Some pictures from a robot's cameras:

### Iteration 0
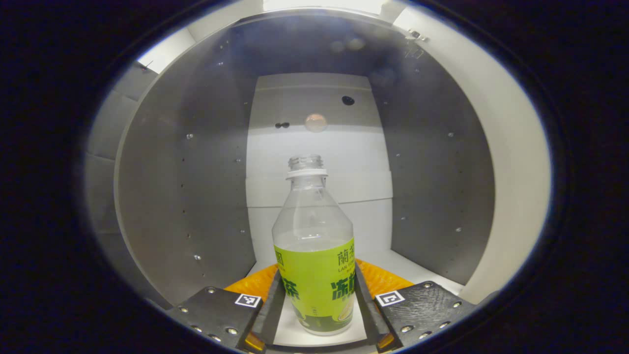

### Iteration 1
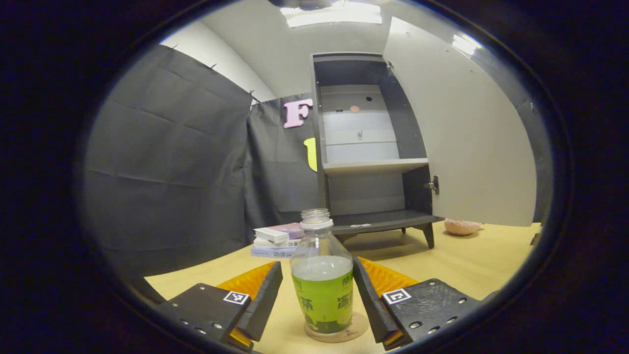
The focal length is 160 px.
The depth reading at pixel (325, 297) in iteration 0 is 8 cm.
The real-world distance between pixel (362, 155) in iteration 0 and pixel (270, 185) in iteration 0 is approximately 24 cm.
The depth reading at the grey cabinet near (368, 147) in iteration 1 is 45 cm.
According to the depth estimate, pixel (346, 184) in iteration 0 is 36 cm from the camera.
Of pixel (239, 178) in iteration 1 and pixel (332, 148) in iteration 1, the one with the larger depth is pixel (239, 178) in iteration 1.
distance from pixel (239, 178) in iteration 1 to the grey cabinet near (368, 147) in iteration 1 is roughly 59 cm
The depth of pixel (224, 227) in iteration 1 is 57 cm.
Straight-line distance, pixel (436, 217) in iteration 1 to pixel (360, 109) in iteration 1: 43 cm.
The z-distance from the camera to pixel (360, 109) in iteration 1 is 47 cm.
